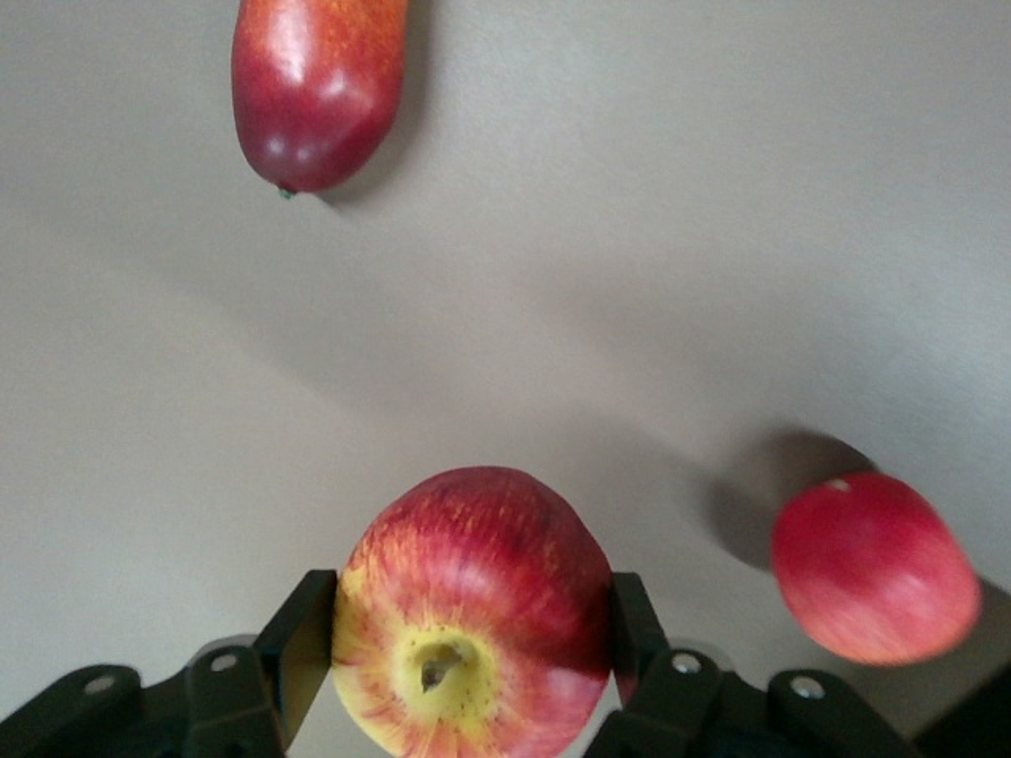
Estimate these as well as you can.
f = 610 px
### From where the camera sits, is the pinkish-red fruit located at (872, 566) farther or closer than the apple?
Farther

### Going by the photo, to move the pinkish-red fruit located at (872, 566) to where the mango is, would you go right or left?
Left

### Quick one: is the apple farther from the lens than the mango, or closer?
Closer

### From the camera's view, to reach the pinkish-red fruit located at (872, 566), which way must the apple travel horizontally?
Right

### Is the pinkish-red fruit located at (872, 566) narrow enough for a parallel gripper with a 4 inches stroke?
Yep

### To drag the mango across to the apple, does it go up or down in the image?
Down

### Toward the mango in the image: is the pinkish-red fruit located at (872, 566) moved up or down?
Up

